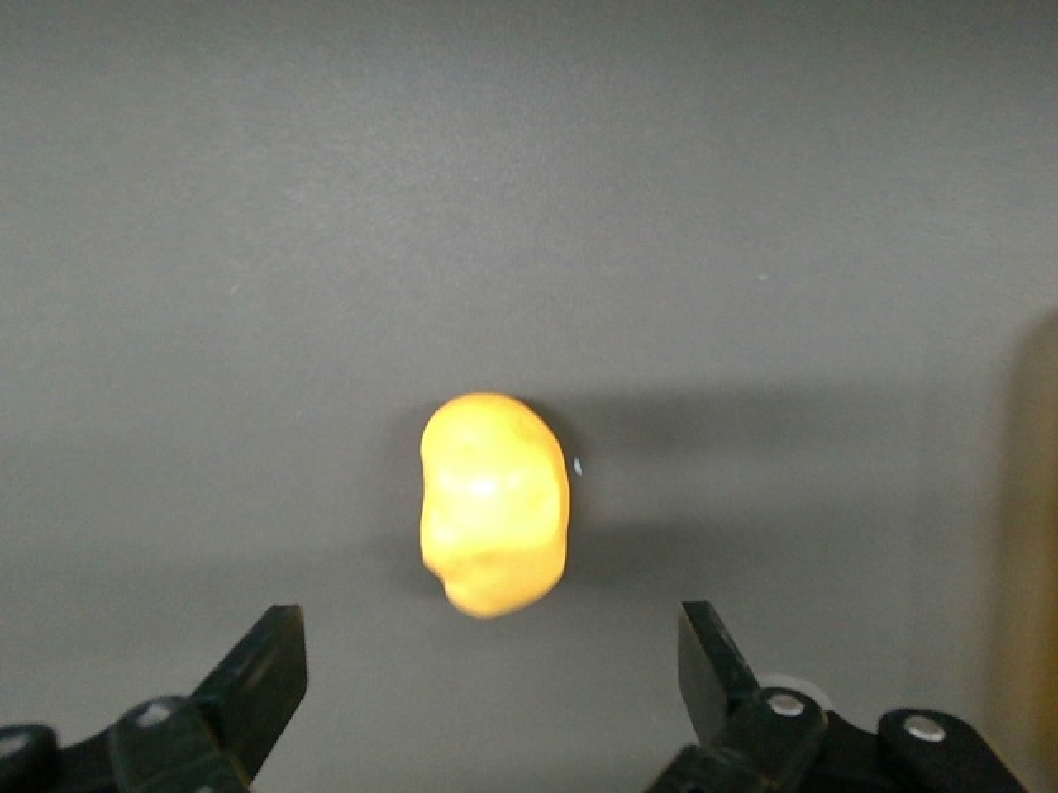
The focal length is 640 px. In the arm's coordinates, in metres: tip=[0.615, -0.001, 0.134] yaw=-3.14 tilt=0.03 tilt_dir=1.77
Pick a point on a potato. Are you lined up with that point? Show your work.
Potato: pixel (493, 526)
Where the gripper would land: (506, 533)
Offset right in the image ≈ -0.005 m
Offset up in the image ≈ 0.004 m
Image right, in the arm's axes = (cos(yaw), sin(yaw)) = (cos(-3.14), sin(-3.14)) = (-1.000, -0.002)
Image up, in the arm's axes = (-sin(yaw), cos(yaw)) = (0.002, -1.000)
Move = offset right · image right + offset up · image up = -0.005 · (-1.000, -0.002) + 0.004 · (0.002, -1.000) = (0.005, -0.004) m
Target = tip + move = (0.615, -0.001) + (0.005, -0.004) = (0.620, -0.005) m
Distance to move = √(0.005² + (-0.004)²) = 0.006 m
Lined up (within 0.02 m)? 0.006 < 0.02, so yes
